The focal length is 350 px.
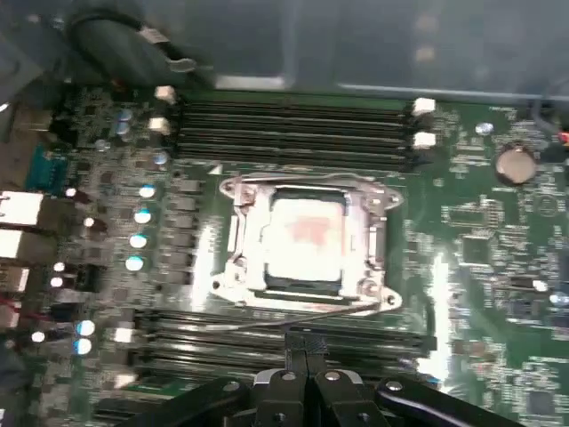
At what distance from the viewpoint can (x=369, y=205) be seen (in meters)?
0.195

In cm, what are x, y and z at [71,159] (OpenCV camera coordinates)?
(-12.7, -3.5, 21.0)

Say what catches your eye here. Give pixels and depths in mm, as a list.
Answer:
- cpu [306, 238]: 193 mm
- green motherboard [480, 231]: 196 mm

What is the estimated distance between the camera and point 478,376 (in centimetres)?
18.0

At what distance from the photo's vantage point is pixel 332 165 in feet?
0.678

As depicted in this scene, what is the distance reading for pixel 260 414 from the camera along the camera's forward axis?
0.089 m

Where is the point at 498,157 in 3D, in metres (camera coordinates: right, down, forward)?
(0.126, -0.036, 0.204)

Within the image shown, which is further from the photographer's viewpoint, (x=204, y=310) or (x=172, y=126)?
(x=172, y=126)

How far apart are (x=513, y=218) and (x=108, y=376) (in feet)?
0.788

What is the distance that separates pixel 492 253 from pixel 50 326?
24.3cm

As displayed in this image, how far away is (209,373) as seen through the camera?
185mm

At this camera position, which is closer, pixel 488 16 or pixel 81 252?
pixel 488 16

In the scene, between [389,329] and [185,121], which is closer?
[389,329]

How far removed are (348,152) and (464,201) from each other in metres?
0.071

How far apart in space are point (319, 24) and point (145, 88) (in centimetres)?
12.2

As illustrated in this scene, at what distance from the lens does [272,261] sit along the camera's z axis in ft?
0.634

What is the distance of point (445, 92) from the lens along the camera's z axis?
8.07 inches

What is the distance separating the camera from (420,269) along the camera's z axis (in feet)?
0.628
